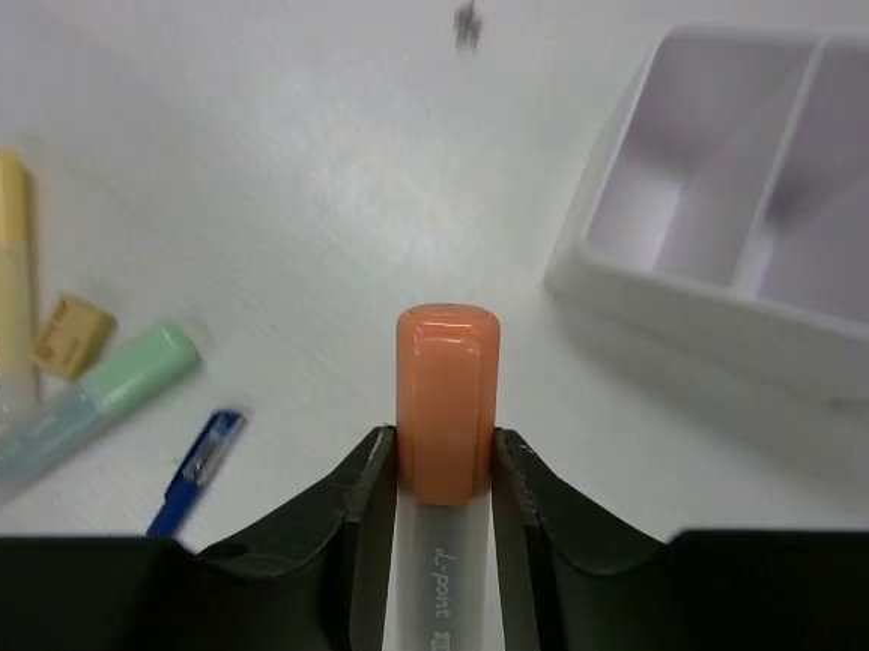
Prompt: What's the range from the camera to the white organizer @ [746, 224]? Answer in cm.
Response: About 19.2 cm.

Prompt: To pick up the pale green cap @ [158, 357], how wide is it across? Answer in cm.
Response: About 2.5 cm.

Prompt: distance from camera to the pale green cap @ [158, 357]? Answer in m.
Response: About 0.254 m.

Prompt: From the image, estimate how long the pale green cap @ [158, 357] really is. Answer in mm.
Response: About 48 mm.

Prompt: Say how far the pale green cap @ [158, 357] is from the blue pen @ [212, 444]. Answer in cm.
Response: About 4.4 cm.

